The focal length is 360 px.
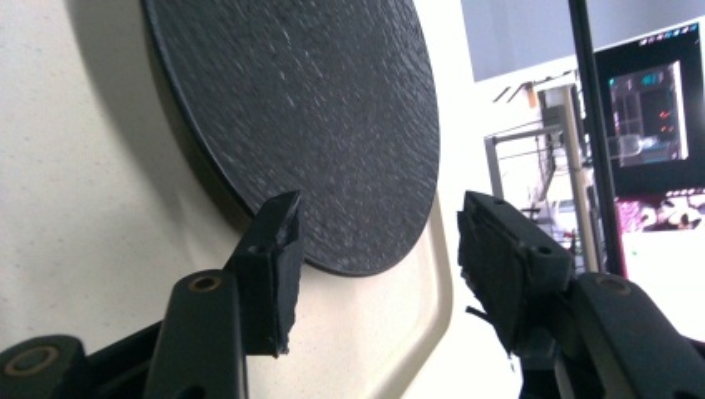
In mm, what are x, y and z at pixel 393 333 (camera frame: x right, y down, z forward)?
(25, 83, 222)

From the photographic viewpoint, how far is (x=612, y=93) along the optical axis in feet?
5.701

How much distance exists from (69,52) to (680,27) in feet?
7.461

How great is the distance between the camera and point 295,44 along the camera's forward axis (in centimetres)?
15.8

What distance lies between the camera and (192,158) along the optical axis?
0.124m

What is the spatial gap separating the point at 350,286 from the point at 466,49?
386 millimetres

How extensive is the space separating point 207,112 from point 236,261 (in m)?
0.064

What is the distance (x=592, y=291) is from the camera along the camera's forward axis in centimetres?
6.5

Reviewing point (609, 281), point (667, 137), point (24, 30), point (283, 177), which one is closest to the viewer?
point (609, 281)

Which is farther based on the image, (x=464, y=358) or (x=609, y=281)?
(x=464, y=358)

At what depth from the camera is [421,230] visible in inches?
8.43

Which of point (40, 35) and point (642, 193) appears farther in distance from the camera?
point (642, 193)

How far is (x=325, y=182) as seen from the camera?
16.1 cm

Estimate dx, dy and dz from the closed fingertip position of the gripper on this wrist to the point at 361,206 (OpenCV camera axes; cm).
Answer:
(-0.4, -0.3, 6.7)

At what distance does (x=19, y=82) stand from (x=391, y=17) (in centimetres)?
19.9

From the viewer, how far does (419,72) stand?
0.820 ft

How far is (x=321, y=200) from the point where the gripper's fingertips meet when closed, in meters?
0.049

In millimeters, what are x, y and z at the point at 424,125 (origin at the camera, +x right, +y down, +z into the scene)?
(50, -50, 246)

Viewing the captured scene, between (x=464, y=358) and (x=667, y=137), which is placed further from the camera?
(x=667, y=137)

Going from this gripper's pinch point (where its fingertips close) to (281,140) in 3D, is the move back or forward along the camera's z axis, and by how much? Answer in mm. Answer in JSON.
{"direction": "forward", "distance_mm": 30}

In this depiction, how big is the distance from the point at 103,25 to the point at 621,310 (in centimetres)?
14.5

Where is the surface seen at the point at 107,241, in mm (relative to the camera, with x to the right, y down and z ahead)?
(-69, 12, 101)

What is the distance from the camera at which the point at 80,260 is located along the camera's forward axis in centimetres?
9.5

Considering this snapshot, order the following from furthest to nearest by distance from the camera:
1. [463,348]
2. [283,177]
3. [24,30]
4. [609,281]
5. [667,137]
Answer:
[667,137] > [463,348] > [283,177] > [24,30] > [609,281]

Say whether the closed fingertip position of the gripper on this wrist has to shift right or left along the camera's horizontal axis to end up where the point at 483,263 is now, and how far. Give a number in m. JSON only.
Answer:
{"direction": "right", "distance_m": 0.025}

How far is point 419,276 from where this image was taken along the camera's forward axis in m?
0.261
